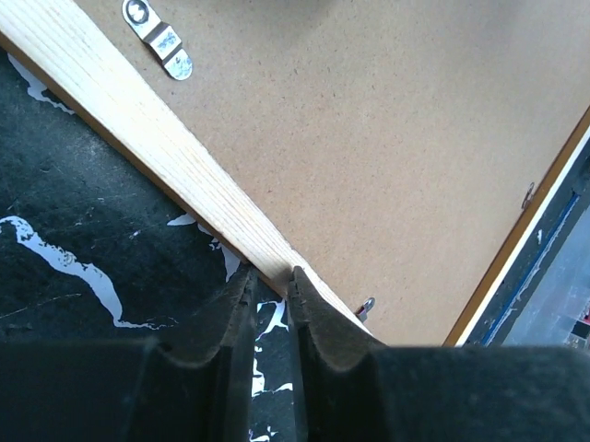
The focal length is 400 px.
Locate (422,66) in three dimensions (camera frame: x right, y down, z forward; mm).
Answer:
(57, -69, 182)

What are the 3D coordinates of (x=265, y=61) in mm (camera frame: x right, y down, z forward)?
(-10, -50, 125)

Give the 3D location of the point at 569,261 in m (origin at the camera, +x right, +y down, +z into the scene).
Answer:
(0.383, 0.058, 0.570)

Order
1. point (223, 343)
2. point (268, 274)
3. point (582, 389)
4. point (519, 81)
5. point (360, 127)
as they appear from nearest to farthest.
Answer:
point (582, 389) < point (223, 343) < point (268, 274) < point (360, 127) < point (519, 81)

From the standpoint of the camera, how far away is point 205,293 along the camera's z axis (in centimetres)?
15.1

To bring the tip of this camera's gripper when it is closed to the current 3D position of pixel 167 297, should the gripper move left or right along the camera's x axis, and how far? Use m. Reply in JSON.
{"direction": "left", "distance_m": 0.036}

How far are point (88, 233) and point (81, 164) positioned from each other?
0.067 feet

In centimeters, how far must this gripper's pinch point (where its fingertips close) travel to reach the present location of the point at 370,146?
7.1

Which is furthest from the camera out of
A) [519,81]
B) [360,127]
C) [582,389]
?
[519,81]

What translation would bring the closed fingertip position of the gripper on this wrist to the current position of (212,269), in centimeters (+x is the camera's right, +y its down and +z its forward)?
(-2.2, -0.1, 0.1)

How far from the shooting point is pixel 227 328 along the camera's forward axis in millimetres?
86

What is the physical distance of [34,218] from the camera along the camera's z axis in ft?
0.337

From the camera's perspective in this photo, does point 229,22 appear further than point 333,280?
No

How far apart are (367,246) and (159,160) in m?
0.122

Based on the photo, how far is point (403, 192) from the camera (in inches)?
8.09

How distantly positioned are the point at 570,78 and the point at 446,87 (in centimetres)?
18.7

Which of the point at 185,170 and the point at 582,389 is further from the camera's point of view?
the point at 185,170

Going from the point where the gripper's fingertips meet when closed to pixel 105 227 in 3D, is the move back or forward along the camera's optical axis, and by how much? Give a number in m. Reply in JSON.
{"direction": "back", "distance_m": 0.032}

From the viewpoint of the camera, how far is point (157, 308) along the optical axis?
0.138m

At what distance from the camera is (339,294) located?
196 millimetres

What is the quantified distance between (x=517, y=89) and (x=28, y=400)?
0.298 metres

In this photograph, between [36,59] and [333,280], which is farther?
[333,280]

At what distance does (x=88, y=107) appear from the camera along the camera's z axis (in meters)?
0.088

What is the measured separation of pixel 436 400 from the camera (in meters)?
0.031

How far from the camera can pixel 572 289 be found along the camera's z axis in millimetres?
652

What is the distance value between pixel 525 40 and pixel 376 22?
14.2 centimetres

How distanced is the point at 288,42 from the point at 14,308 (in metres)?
0.114
